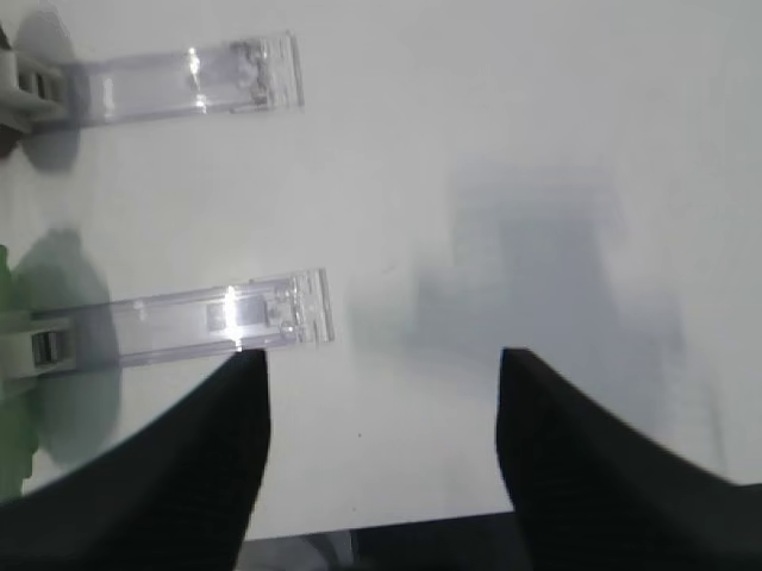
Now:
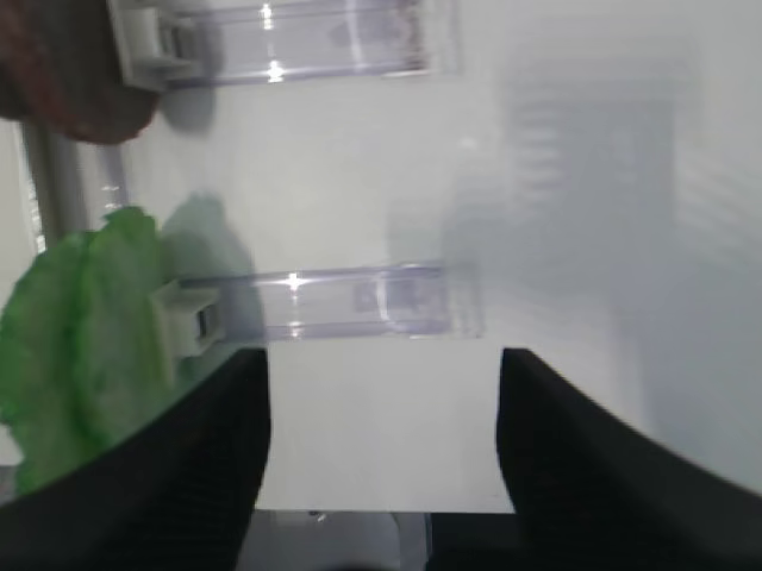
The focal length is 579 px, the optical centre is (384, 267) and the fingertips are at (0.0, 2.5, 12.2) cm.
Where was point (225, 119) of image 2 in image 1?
[88, 158]
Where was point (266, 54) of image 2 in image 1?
[128, 97]
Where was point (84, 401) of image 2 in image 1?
out of view
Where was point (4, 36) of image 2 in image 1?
out of view
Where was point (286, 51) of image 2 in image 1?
[147, 94]
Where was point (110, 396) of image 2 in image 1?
out of view
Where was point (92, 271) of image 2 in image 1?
out of view
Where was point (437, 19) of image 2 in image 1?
[279, 62]
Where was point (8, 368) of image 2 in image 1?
out of view
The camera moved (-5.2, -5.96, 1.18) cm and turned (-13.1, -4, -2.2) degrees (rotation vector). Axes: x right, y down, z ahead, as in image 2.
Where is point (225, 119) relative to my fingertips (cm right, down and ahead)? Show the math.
Same point in image 1: (88, 158)
Lens distortion: small
With the camera's turn undone = (88, 158) rotated by (13.1, 4, 2.2) degrees = (125, 7)
Parallax in y = 7 − 119 = -112 px
Pixels from centre = 7 − 267 = -260 px
Depth = (focal length × move down − pixels from centre × move ahead) ÷ parallax = (579 × (-5.96) − (-260) × 1.18) ÷ (-112) = (-3450.84 − (-306.8)) ÷ (-112) = -3144.04 ÷ (-112) = 28.1 cm
Right of the camera = (x − centre x) × depth ÷ focal length = (225 − 384) × 28.1 ÷ 579 = -7.7 cm
Down from the camera = (y − centre y) × depth ÷ focal length = (119 − 267) × 28.1 ÷ 579 = -7.2 cm
Offset = (right, down, depth) − fingertips = (-7.7, -7.2, 28.1) − (0.0, 2.5, 12.2) = (-7.7, -9.7, 15.9) cm
Between the fingers? no
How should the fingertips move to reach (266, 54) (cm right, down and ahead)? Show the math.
Same point in image 1: (128, 97)
Lens distortion: small
With the camera's turn undone = (128, 97) rotated by (13.1, 4, 2.2) degrees = (162, -63)
Parallax in y = -63 − 54 = -117 px
Pixels from centre = -63 − 267 = -330 px
Depth = (focal length × move down − pixels from centre × move ahead) ÷ parallax = (579 × (-5.96) − (-330) × 1.18) ÷ (-117) = (-3450.84 − (-389.4)) ÷ (-117) = -3061.44 ÷ (-117) = 26.2 cm
Right of the camera = (x − centre x) × depth ÷ focal length = (266 − 384) × 26.2 ÷ 579 = -5.3 cm
Down from the camera = (y − centre y) × depth ÷ focal length = (54 − 267) × 26.2 ÷ 579 = -9.6 cm
Offset = (right, down, depth) − fingertips = (-5.3, -9.6, 26.2) − (0.0, 2.5, 12.2) = (-5.3, -12.1, 14.0) cm
Between the fingers? no
